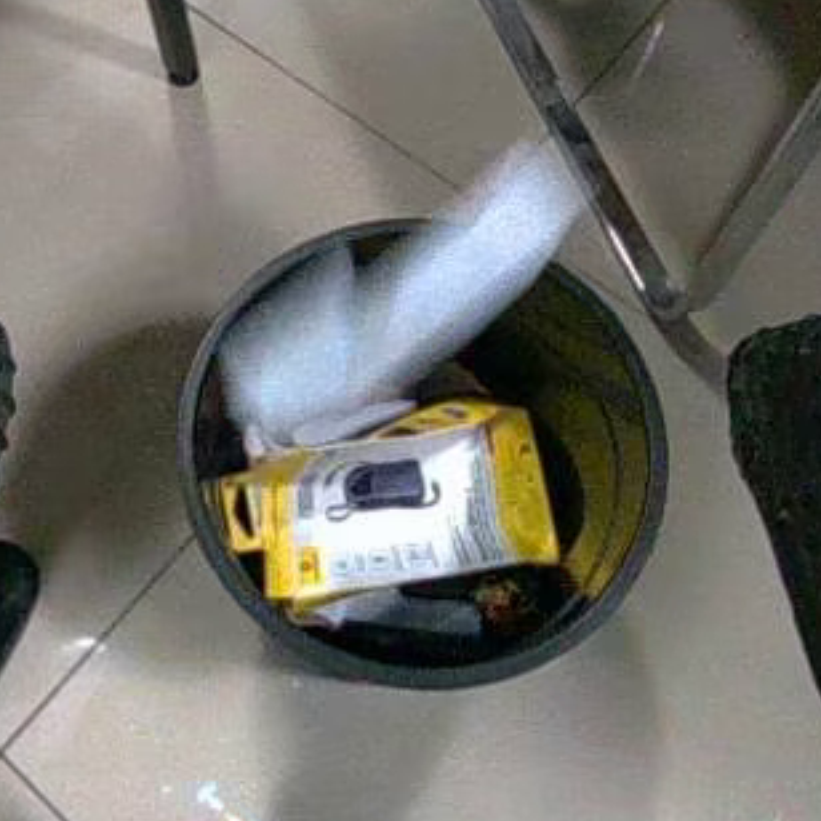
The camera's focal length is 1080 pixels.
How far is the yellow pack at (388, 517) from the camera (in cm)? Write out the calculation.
Physical span ≈ 8.2 cm
Endpoints: (375, 435), (399, 582)
Apparent span = √((399 - 375)² + (582 - 435)²) = 149 px
Depth = focal length × physical span / apparent span = 1080 × 8.2 / 149 = 59.4 cm
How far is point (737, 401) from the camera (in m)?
0.10
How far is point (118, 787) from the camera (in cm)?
68.8
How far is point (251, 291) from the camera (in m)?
0.55
